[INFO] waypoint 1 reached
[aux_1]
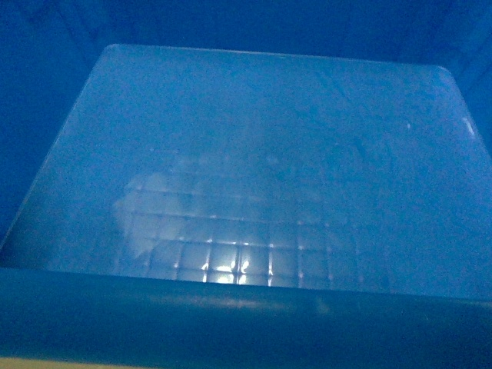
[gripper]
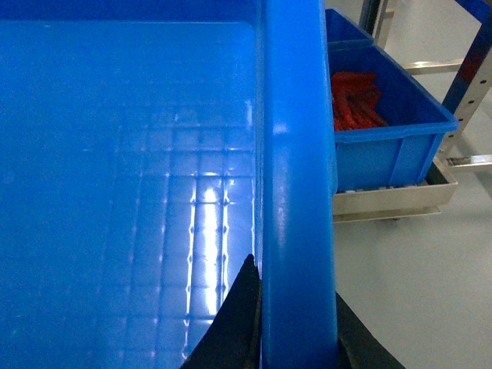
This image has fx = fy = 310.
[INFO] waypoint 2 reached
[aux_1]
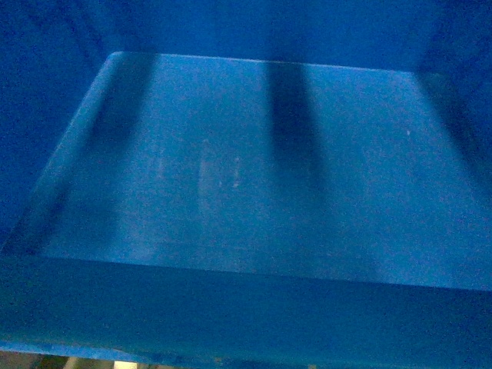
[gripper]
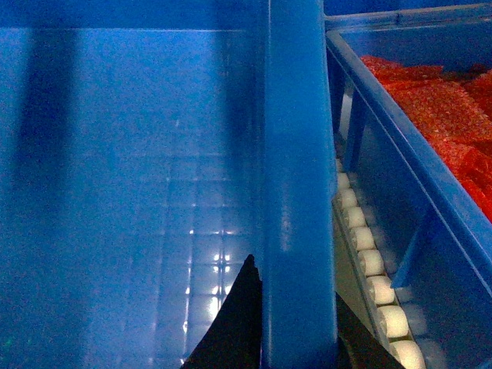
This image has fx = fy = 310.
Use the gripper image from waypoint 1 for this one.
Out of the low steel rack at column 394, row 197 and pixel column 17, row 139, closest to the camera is pixel column 17, row 139.
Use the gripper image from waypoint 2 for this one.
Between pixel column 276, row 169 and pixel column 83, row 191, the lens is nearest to pixel column 276, row 169.
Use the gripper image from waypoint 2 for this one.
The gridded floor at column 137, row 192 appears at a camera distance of 24.5 centimeters.
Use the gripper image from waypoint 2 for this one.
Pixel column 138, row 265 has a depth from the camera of 22.7 centimeters.
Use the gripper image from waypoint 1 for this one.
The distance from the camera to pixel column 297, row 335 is 6.5 centimeters.
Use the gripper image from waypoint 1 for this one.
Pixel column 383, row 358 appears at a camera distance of 5.9 centimeters.
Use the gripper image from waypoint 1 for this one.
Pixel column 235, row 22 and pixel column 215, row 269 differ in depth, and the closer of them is pixel column 215, row 269.
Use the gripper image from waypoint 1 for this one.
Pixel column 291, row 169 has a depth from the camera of 7.5 centimeters.
